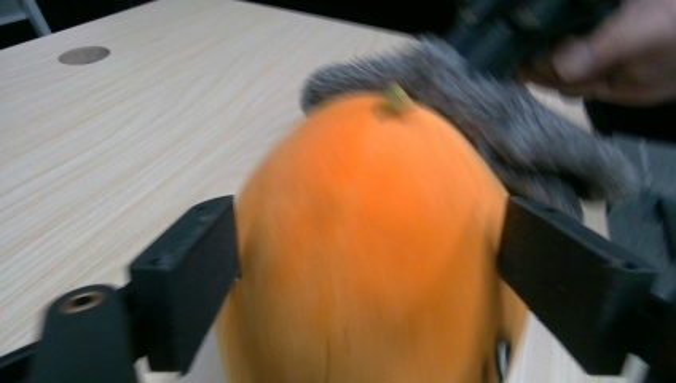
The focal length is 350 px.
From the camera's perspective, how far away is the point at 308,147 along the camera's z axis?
101mm

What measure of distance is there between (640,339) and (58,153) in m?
0.336

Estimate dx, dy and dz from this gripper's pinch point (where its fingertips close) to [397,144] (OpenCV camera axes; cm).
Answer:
(1.0, -2.3, 0.2)

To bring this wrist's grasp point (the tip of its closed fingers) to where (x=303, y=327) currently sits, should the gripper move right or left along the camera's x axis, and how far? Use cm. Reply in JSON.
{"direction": "left", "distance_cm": 1.8}

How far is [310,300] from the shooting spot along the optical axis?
0.281 ft

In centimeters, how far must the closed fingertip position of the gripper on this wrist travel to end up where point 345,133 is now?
2.9

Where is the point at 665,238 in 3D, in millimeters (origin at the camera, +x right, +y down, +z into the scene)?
(1133, 162, 1189)

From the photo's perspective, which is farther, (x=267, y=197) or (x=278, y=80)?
(x=278, y=80)

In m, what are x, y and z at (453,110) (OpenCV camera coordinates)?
(0.047, -0.033, 0.140)

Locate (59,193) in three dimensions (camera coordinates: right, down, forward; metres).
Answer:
(-0.187, 0.001, 0.231)

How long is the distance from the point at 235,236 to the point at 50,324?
0.044 metres

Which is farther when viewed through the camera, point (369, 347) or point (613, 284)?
point (369, 347)

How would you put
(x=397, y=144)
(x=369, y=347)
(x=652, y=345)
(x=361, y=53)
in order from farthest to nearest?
1. (x=361, y=53)
2. (x=397, y=144)
3. (x=369, y=347)
4. (x=652, y=345)

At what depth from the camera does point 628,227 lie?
1.184 metres

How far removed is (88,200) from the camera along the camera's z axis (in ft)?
0.745

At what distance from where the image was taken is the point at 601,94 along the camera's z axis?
0.711ft

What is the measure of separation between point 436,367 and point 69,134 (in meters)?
0.320

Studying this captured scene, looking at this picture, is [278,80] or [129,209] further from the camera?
[278,80]

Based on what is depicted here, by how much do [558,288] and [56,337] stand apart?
0.093 meters

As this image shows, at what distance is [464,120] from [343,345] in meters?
0.102

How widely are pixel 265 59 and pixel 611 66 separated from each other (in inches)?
12.50

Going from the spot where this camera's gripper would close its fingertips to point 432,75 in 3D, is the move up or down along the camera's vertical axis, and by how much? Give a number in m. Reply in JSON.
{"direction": "up", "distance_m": 0.054}

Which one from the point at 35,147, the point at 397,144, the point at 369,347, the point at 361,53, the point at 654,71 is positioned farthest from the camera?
the point at 361,53

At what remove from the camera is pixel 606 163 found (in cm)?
14.6

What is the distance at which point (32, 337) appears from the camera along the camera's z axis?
0.165m

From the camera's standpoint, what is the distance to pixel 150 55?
0.385 m

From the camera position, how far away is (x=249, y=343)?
94mm
